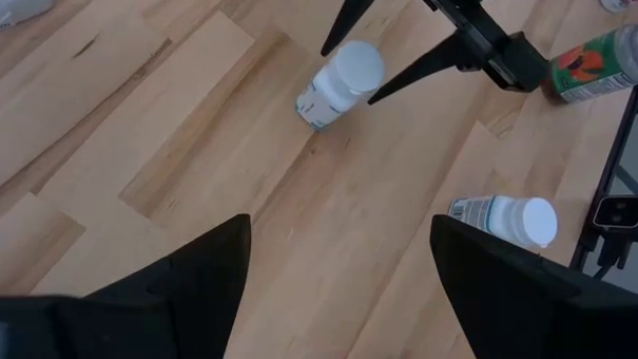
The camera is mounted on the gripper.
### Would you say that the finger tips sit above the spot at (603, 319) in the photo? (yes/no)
yes

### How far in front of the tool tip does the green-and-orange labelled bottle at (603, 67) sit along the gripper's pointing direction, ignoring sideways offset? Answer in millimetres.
283 mm

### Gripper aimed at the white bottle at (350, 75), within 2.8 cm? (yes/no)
no

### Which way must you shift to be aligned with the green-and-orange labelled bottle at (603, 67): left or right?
right

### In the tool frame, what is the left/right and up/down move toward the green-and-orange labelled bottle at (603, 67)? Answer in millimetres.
right: 298 mm; up: 38 mm

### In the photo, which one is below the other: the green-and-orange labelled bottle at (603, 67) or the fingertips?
the fingertips

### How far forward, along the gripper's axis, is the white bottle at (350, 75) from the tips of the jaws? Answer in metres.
0.154 m

